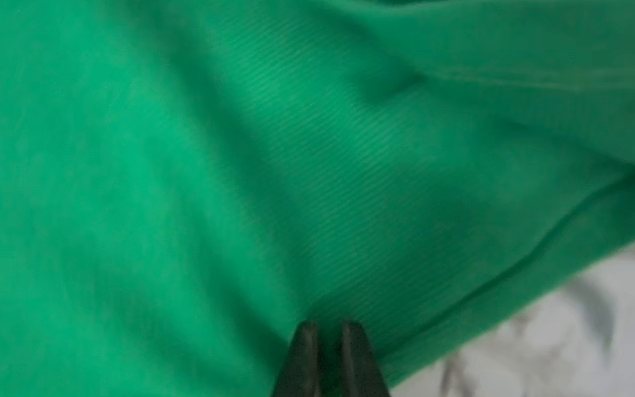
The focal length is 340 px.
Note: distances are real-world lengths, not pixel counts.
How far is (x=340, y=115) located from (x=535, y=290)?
6.9 centimetres

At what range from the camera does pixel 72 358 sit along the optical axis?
10.3 cm

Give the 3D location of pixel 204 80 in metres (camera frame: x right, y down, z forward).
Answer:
(-0.031, -0.030, 0.089)

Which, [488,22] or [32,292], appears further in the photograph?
[32,292]

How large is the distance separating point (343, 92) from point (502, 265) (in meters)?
0.061

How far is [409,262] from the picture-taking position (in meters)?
0.095

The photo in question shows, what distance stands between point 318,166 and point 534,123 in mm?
59

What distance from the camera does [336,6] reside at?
0.085 metres

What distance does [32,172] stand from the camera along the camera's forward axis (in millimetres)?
98

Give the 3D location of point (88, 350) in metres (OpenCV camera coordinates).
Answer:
(-0.063, 0.039, 0.103)

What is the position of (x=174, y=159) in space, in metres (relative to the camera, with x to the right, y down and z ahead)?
(-0.039, -0.010, 0.093)

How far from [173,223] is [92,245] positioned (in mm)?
24

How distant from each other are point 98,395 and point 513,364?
4.62 inches

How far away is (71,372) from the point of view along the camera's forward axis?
0.104 meters

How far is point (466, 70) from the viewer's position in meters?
0.085

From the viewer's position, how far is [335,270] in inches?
3.83

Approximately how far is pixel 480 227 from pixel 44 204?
12.1 cm

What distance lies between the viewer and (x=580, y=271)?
0.094 metres

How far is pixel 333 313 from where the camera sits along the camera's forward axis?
0.099 meters
